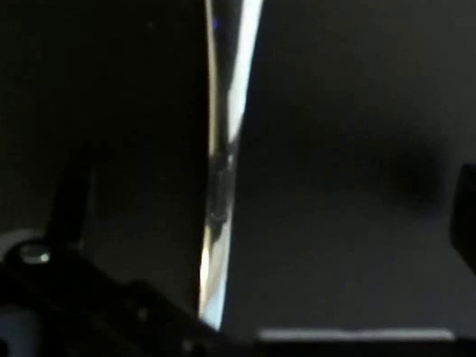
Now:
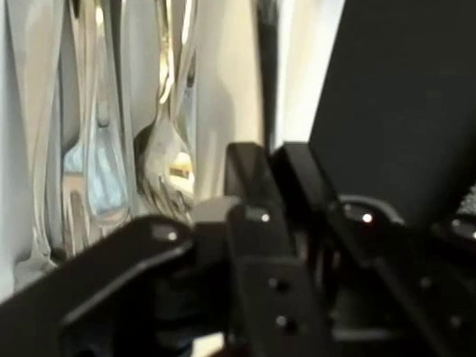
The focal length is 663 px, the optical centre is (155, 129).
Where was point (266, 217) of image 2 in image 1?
on the gripper
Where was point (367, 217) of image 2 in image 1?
on the gripper
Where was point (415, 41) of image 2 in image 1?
out of view
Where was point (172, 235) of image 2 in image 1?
on the gripper
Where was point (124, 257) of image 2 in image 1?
on the gripper
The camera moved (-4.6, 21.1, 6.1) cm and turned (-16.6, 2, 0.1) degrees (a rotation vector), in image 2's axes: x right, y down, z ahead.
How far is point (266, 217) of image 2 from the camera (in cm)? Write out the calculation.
Same point in image 1: it moves with the camera, so can't triangulate
Estimated depth ≈ 12.7 cm
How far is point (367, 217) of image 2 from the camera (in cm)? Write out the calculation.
Same point in image 1: it moves with the camera, so can't triangulate
Estimated depth ≈ 12.7 cm
